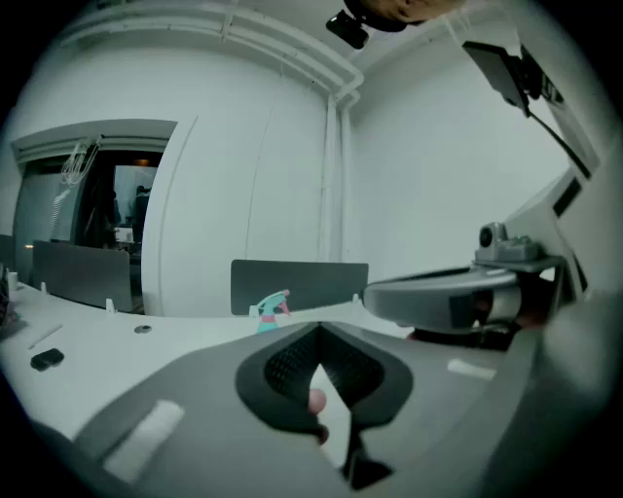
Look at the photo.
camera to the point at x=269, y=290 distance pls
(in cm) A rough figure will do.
About 65 centimeters.

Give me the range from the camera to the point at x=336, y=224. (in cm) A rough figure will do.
About 124 centimeters.

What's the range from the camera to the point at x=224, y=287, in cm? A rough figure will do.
The camera is 78 centimeters from the point at x=224, y=287.

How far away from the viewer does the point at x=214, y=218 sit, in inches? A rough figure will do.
Looks like 30 inches.

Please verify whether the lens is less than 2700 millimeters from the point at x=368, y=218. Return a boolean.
true

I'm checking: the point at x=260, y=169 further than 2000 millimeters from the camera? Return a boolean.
false

